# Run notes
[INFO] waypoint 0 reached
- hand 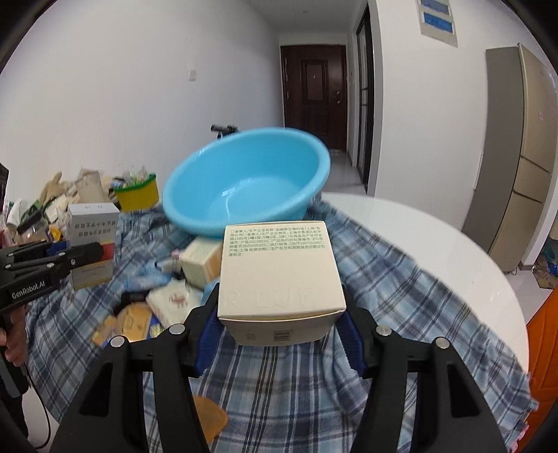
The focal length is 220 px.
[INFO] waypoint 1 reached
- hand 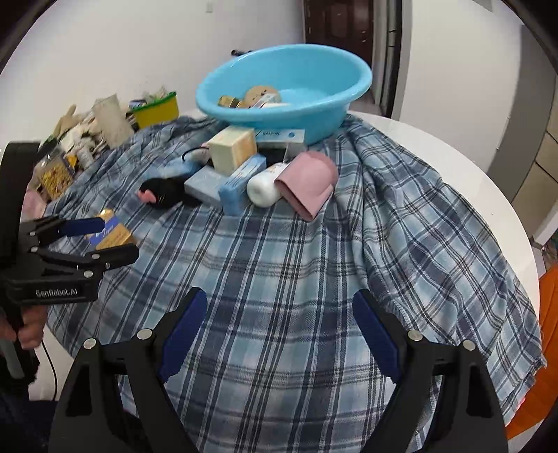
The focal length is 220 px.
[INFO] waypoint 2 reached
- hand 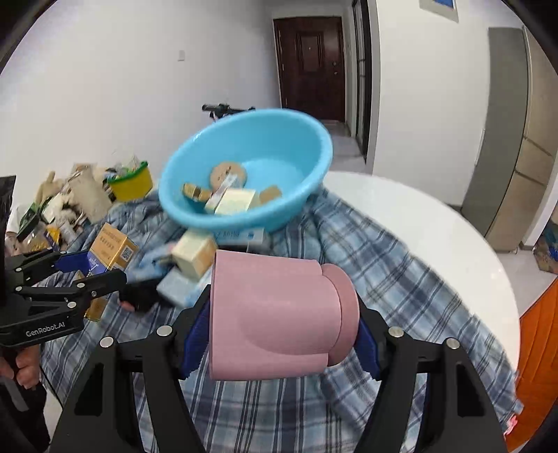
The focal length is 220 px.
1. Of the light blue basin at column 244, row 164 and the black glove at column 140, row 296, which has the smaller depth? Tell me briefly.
The black glove is in front.
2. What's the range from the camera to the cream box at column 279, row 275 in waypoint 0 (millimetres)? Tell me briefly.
Maybe 101 millimetres.
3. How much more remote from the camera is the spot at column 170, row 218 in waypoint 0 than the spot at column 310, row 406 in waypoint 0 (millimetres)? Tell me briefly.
by 137 millimetres
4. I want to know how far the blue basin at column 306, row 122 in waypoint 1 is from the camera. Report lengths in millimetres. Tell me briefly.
It's about 272 millimetres away.
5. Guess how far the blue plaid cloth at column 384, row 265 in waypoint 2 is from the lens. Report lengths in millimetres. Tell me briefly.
Roughly 286 millimetres.
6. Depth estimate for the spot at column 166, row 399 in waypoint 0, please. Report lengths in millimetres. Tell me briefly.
Roughly 39 millimetres from the viewpoint.
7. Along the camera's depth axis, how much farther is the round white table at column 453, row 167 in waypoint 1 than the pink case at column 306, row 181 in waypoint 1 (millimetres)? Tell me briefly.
The gap is 96 millimetres.
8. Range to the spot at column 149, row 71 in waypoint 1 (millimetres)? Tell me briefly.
It's 646 millimetres away.
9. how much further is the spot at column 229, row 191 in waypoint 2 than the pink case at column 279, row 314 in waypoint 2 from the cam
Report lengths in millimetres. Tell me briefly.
Estimated 286 millimetres.
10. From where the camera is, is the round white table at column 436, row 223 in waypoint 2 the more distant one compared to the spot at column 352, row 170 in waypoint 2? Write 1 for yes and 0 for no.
0
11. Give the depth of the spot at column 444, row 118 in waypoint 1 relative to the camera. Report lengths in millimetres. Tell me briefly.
Approximately 1041 millimetres.
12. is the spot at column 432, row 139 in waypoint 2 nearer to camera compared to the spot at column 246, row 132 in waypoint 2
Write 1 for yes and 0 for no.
0
